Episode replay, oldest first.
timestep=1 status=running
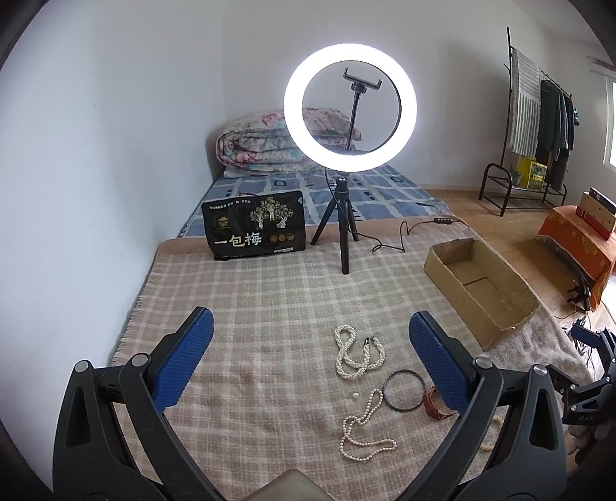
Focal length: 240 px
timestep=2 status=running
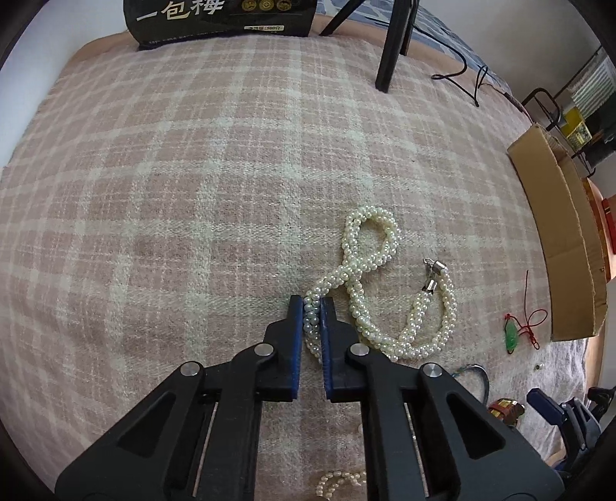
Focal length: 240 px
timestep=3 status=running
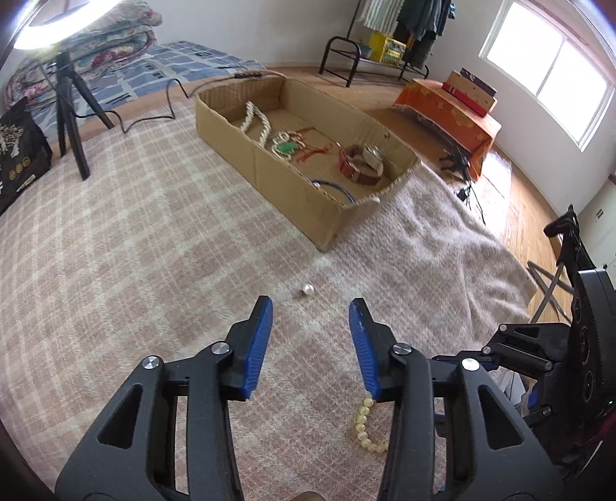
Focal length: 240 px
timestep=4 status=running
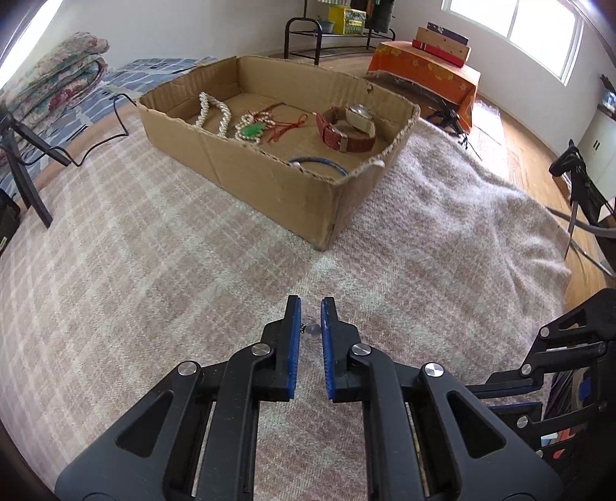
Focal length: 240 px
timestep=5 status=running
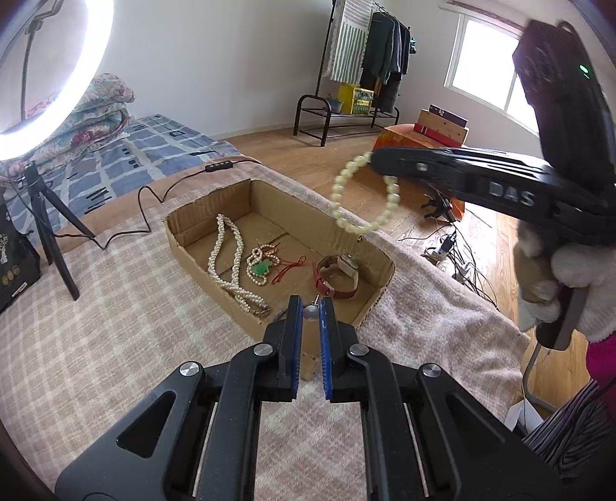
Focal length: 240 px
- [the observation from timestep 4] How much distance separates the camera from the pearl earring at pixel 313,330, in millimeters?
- about 133mm
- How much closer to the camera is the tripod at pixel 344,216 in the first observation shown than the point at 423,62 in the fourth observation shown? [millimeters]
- 500mm
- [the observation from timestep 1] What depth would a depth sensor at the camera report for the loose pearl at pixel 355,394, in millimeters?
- about 281mm
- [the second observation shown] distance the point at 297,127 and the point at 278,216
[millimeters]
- about 71mm
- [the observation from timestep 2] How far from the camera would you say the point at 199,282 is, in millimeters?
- about 111mm
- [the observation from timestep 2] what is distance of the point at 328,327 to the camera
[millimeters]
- about 92mm
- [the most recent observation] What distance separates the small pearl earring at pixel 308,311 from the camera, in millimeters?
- about 120mm
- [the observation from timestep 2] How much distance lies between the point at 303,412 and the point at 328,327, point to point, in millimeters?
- about 54mm
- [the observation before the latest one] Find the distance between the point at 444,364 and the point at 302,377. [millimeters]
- about 93mm
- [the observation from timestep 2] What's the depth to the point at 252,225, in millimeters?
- about 125mm
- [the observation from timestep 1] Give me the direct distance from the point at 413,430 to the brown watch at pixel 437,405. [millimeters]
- about 56mm
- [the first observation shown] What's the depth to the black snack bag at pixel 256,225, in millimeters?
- about 538mm
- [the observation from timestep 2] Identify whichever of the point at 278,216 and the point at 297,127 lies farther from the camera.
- the point at 297,127
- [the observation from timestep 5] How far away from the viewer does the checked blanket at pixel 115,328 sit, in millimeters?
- about 199mm
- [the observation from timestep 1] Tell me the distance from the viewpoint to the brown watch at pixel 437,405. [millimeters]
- about 249mm
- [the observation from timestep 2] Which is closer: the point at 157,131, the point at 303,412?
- the point at 303,412
